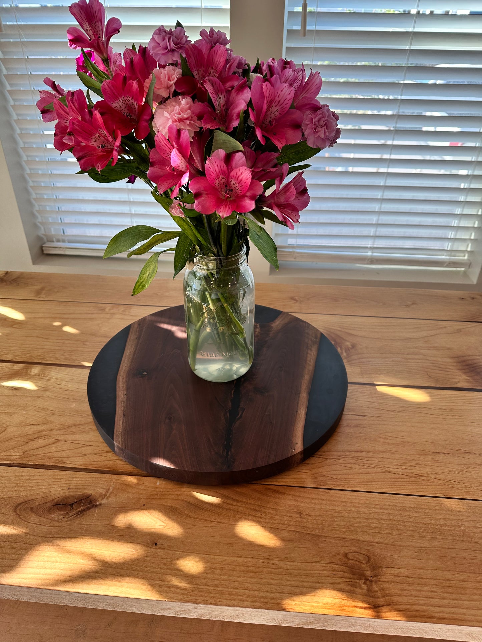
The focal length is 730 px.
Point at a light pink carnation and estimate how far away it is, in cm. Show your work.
Location: (176, 115)
Endpoints: (154, 116), (196, 115)
Apparent span = sqrt((196 - 154)^2 + (116 - 115)^2) = 42 px
Actual span: about 4.7 cm
Distance from the camera = focal length * actual span / apparent span = 730 * 4.7 / 42 = 81.7 cm
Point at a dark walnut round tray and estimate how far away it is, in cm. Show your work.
Location: (216, 411)
Endpoints: (89, 404), (346, 396)
Apparent span = sqrt((346 - 89)^2 + (404 - 396)^2) = 257 px
Actual span: about 38.6 cm
Distance from the camera = focal length * actual span / apparent span = 730 * 38.6 / 257 = 109.6 cm
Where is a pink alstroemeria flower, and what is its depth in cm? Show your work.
Location: (225, 185)
Endpoints: (194, 209), (249, 168)
Apparent span = sqrt((249 - 194)^2 + (209 - 168)^2) = 69 px
Actual span: about 7.7 cm
Distance from the camera = focal length * actual span / apparent span = 730 * 7.7 / 69 = 81.5 cm
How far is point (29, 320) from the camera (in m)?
1.373
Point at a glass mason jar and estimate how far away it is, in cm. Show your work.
Location: (219, 316)
Endpoints: (219, 257), (219, 381)
Apparent span = 381 - 257 = 124 px
Actual span: about 18.2 cm
Distance from the camera = focal length * actual span / apparent span = 730 * 18.2 / 124 = 107.1 cm
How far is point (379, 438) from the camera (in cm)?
108.9
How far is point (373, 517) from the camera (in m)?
0.976
